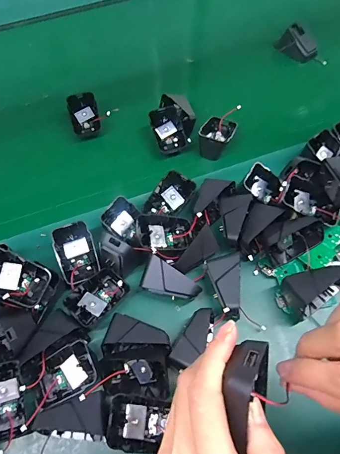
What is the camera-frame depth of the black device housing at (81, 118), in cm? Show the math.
Edges: (79, 93), (90, 138)
Physical span parallel to the image plane: about 7.3 cm
Span in the image = sqrt((90 - 79)^2 + (138 - 93)^2) = 46 px
Focal length: about 330 px
Depth = focal length * physical span / span in the image = 330 * 7.3 / 46 = 52.4 cm
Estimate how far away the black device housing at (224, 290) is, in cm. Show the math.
Edges: (235, 252), (235, 320)
Physical span parallel to the image plane: about 7.5 cm
Span in the image = 320 - 252 = 68 px
Depth = focal length * physical span / span in the image = 330 * 7.5 / 68 = 36.4 cm
